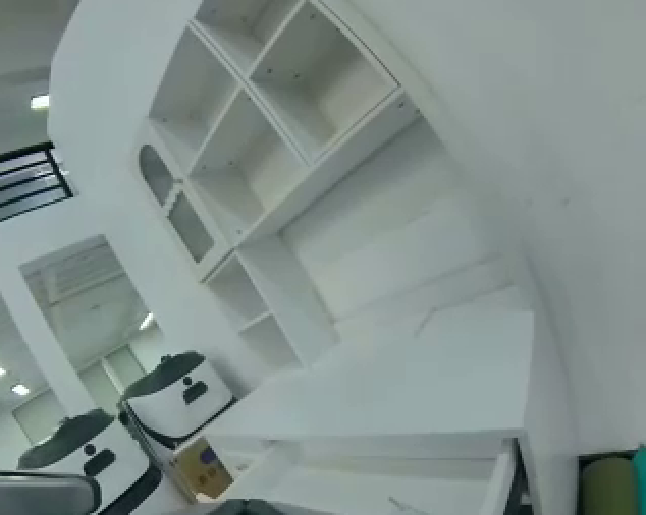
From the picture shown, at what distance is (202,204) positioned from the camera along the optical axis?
105.7cm

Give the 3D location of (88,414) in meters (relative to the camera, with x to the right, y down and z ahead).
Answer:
(-1.086, 0.692, 1.033)

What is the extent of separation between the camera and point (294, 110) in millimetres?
890

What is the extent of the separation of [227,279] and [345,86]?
83.5 cm

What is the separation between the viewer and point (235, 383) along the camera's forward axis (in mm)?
1796

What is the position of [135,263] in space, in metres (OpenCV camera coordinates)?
(-1.409, -0.015, 2.098)

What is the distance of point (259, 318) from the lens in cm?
108.9

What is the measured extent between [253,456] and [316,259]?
742 millimetres

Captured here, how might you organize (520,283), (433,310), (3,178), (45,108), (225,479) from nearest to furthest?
1. (520,283)
2. (433,310)
3. (225,479)
4. (3,178)
5. (45,108)

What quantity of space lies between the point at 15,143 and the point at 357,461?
400.1 cm

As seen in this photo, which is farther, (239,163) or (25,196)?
(25,196)

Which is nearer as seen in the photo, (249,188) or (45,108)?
(249,188)

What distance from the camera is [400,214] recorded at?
0.985 metres

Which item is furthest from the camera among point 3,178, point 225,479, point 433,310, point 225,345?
point 3,178

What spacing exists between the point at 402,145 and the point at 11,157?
353.6cm

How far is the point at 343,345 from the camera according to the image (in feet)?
3.672

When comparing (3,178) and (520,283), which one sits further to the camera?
(3,178)

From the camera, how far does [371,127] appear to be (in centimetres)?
75.2

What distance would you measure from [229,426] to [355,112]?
3.424 feet

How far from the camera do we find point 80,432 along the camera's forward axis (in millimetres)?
910

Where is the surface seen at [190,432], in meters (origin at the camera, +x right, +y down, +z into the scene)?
(-0.670, 0.900, 1.316)

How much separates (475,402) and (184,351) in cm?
214.5

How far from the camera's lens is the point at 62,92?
1.934 m
